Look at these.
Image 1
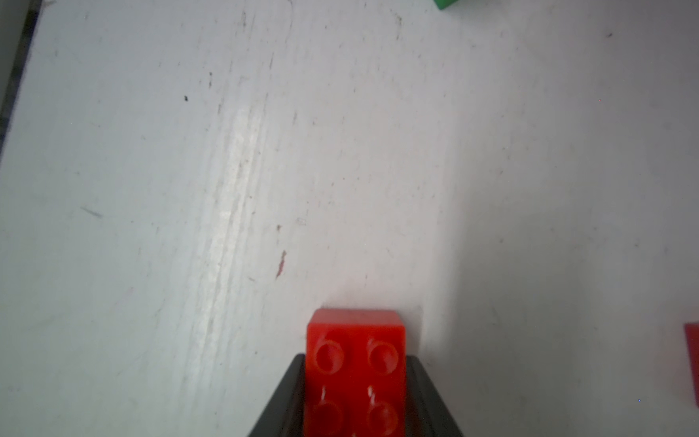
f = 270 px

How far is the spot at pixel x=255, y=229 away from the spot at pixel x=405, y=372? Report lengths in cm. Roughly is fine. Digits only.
7
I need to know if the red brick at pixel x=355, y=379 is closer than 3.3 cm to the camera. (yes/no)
no
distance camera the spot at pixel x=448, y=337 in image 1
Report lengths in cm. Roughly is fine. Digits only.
11
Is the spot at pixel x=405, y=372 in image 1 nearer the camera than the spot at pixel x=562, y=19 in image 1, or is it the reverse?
spot at pixel x=405, y=372 in image 1
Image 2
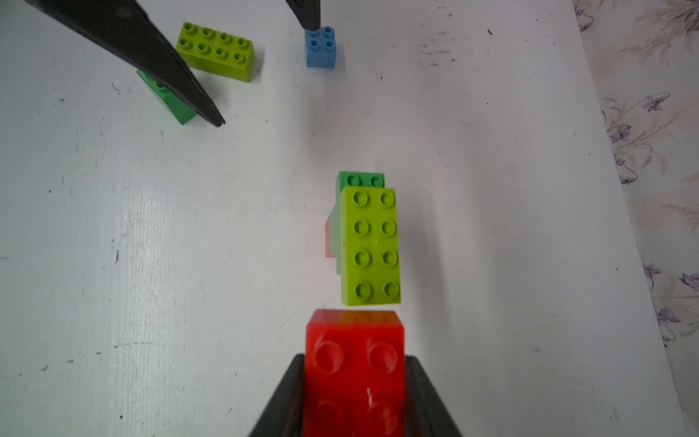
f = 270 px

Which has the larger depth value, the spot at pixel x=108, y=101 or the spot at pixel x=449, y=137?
spot at pixel x=449, y=137
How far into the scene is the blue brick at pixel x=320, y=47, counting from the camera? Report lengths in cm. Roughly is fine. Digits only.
28
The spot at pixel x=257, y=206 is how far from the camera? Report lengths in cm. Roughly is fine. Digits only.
26
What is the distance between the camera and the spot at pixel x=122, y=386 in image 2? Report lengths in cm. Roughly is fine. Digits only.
21
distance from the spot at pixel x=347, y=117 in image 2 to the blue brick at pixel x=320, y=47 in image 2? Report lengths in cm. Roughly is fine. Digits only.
7
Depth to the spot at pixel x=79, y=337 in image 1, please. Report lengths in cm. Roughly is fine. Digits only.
10
